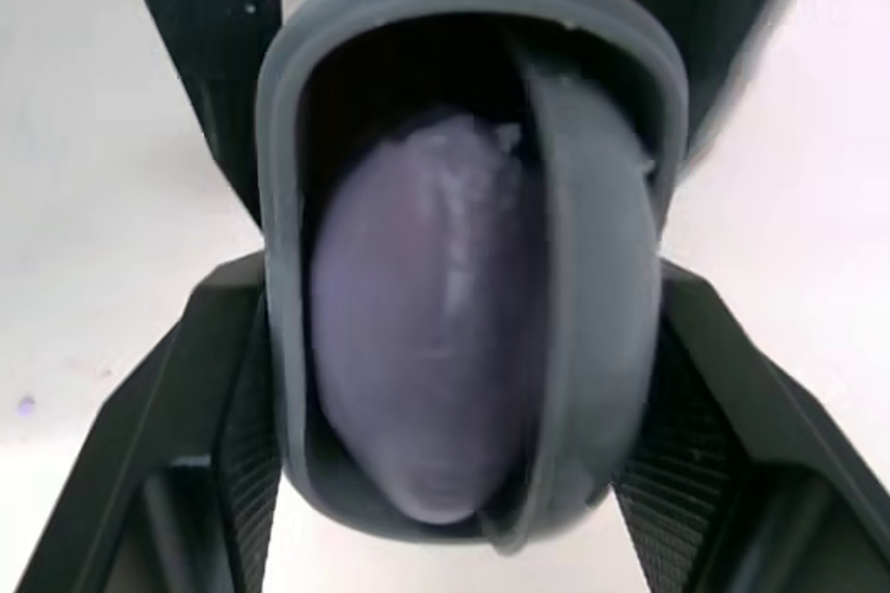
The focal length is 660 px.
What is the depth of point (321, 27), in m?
0.07
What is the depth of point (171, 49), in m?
0.07
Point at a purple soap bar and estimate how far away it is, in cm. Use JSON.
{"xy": [430, 240], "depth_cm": 5.9}
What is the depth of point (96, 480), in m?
0.06
